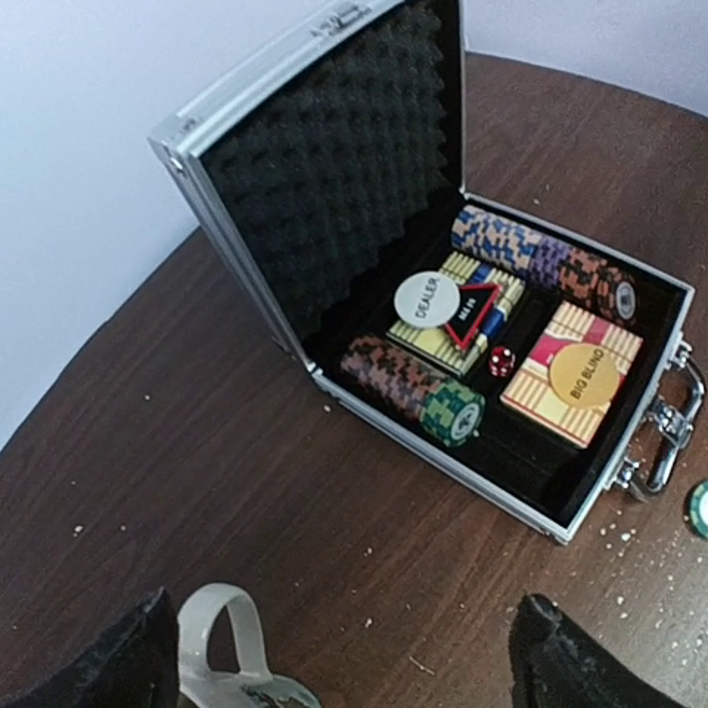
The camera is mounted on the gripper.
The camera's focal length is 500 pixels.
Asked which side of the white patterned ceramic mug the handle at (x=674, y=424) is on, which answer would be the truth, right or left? Right
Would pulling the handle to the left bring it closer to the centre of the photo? Yes
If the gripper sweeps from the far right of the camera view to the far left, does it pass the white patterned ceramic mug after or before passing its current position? After
